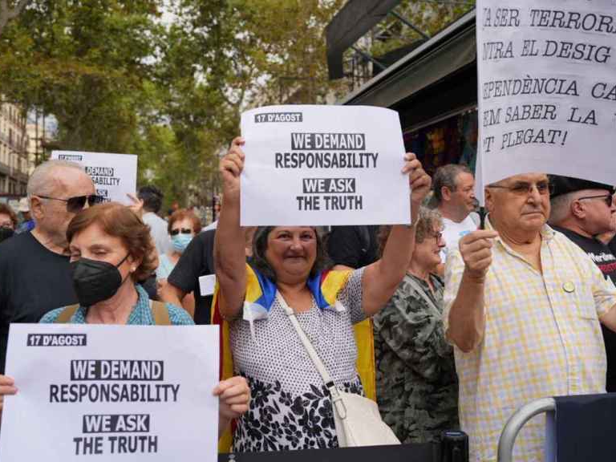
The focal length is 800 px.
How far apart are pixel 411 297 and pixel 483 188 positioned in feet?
4.01

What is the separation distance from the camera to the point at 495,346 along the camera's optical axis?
9.93 ft

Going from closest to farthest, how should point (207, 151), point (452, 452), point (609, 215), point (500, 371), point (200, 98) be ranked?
point (452, 452), point (500, 371), point (609, 215), point (200, 98), point (207, 151)

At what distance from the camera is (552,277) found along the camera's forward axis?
3094mm

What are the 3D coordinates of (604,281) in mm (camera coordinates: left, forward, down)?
(-1191, 3216, 202)

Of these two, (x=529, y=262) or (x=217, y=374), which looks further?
(x=529, y=262)

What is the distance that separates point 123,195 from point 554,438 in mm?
4608

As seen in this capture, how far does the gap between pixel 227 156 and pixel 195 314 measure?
2430mm

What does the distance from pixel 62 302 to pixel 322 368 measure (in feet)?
3.46

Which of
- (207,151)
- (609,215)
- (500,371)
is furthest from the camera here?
(207,151)

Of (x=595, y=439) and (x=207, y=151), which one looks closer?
(x=595, y=439)

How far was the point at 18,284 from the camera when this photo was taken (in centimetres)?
321

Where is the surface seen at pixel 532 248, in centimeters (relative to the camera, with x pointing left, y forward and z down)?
(-91, 322, 7)

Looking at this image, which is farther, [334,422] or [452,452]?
[334,422]

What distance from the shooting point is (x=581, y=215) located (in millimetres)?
4048

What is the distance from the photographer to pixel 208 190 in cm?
5689

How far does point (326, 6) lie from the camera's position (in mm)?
18452

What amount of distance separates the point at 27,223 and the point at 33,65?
1532 centimetres

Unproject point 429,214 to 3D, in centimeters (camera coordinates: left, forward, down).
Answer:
(-62, 407, -8)

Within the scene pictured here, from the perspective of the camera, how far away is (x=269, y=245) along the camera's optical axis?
3.36m

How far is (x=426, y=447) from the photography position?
251 centimetres

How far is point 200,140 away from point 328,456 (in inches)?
1396

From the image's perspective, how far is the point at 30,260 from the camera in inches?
130
